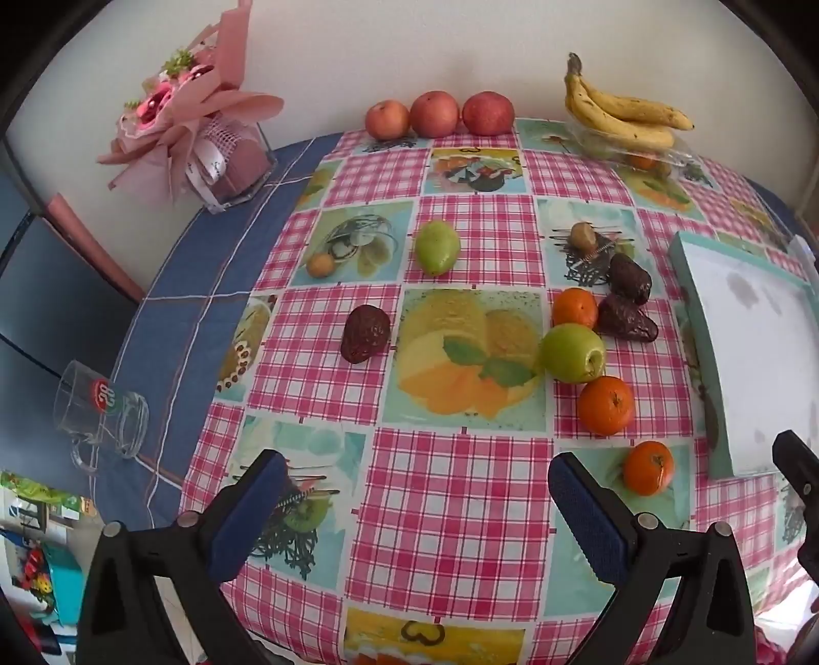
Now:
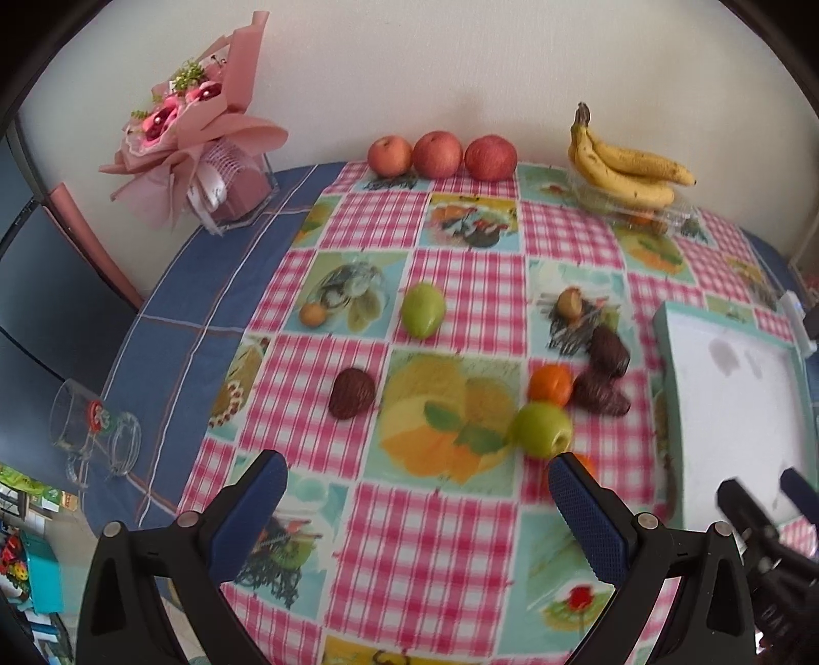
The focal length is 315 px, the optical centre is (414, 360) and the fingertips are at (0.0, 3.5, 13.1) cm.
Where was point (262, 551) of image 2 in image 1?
[275, 515]
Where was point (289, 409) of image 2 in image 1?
[299, 361]
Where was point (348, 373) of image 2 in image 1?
[360, 310]
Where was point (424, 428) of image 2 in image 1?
[445, 364]
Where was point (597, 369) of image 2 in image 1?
[620, 294]
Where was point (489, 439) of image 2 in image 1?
[515, 370]
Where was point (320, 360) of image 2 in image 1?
[330, 308]
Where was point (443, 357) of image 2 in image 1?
[458, 292]
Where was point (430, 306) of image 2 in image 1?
[445, 240]
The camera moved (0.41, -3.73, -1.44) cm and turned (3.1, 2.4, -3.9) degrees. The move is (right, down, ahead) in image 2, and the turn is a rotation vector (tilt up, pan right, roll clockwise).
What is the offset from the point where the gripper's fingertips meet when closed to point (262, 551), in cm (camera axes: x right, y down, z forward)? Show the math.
Same point in image 1: (275, 515)
Lens distortion: too large to triangulate
Depth by eye ≈ 19.6 cm
Right of the camera ≈ -12.2 cm
Down from the camera ≈ 15.3 cm
From the fingertips = (right, down, depth) − fingertips = (-12.2, 15.3, 19.6) − (0.0, 3.5, 13.1) = (-12.2, 11.8, 6.5) cm
Would the fingertips close on that exact spot? no
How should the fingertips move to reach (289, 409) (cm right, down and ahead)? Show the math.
Same point in image 1: (299, 361)
Lens distortion: too large to triangulate
Depth by eye ≈ 26.2 cm
Right of the camera ≈ -11.2 cm
Down from the camera ≈ 4.4 cm
From the fingertips = (right, down, depth) − fingertips = (-11.2, 4.4, 26.2) − (0.0, 3.5, 13.1) = (-11.2, 0.9, 13.1) cm
Would the fingertips close on that exact spot? no
